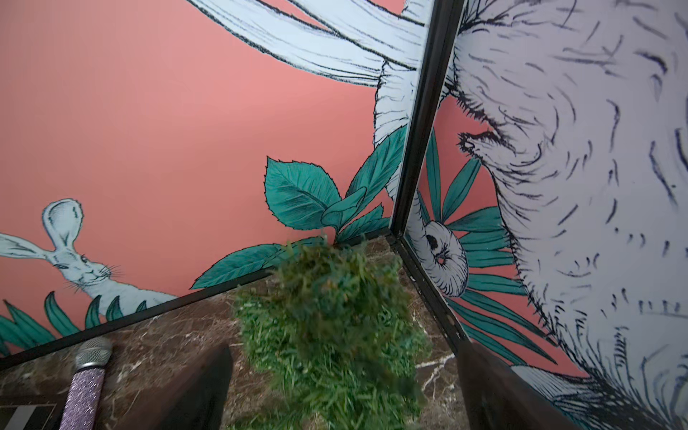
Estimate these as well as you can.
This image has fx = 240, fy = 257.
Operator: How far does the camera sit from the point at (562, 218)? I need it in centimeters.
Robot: Estimated at 28.8 centimeters.
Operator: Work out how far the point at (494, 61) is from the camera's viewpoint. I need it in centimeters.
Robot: Around 31.9 centimeters.
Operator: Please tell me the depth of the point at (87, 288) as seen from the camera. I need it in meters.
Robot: Looks like 0.473 meters.
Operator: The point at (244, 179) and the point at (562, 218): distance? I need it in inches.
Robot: It comes to 18.8 inches.
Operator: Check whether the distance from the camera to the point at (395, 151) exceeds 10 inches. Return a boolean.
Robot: True
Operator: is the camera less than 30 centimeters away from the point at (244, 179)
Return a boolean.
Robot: False
